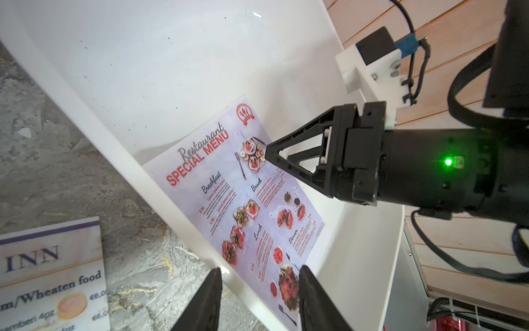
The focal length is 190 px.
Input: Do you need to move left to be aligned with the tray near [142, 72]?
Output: yes
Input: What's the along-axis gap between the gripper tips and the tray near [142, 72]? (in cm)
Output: 10.1
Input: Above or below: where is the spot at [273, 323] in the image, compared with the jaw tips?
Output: below
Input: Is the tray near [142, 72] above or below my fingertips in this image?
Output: above
